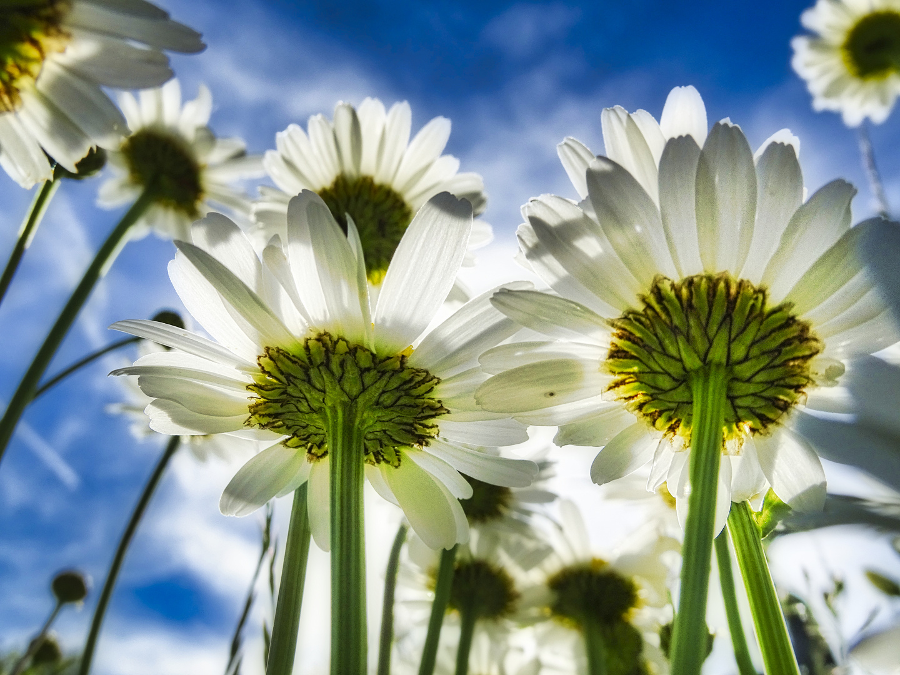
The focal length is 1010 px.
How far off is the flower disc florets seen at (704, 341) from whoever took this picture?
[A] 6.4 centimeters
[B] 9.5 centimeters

B

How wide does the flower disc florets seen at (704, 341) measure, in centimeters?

1.9 centimeters

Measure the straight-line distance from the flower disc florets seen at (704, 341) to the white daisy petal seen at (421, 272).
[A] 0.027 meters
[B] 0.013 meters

A

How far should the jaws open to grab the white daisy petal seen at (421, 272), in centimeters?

0.6 centimeters

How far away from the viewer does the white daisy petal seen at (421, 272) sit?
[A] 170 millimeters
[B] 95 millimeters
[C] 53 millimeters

B

